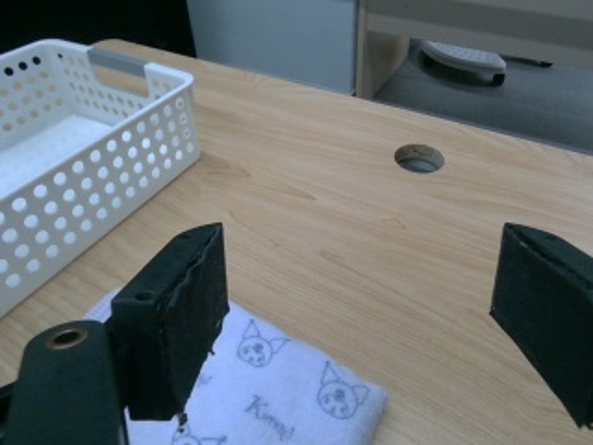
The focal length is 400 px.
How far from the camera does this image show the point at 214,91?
1.692ft

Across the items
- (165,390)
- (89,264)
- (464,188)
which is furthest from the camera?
(464,188)

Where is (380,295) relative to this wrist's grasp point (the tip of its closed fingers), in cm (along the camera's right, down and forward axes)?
(4.3, 4.5, 17.0)

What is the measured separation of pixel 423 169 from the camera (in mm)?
381

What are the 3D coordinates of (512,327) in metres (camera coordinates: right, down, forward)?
(0.049, 0.024, 0.087)

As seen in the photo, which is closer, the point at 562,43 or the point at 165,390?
the point at 165,390

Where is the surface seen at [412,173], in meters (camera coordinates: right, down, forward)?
(0.111, -0.047, 0.377)

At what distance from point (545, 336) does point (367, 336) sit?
0.191 metres

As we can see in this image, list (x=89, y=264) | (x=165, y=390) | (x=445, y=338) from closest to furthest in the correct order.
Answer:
(x=165, y=390)
(x=445, y=338)
(x=89, y=264)

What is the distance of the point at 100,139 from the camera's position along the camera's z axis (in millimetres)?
297

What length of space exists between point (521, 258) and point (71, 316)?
11.55 inches

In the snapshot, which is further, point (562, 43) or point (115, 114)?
point (562, 43)

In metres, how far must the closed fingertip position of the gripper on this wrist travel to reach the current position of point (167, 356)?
0.060

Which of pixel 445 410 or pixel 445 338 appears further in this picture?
pixel 445 338

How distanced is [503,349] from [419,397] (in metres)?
0.065

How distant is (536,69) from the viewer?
175.4cm

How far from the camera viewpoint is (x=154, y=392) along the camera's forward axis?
0.228 ft

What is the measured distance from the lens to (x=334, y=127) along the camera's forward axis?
443 millimetres

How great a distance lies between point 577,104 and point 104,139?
1.810 meters

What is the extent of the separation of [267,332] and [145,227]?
168 mm

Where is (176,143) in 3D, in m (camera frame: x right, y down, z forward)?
(-0.107, -0.071, 0.372)

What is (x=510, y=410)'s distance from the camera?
8.66 inches

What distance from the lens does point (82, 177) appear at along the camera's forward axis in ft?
0.978

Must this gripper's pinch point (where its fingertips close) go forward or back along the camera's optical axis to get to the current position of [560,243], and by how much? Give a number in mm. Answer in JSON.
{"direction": "back", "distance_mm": 32}

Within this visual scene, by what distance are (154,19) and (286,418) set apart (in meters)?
1.515

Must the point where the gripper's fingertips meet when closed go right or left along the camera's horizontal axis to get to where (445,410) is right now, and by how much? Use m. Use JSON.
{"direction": "right", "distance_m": 0.068}

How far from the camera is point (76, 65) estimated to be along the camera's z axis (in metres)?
0.433
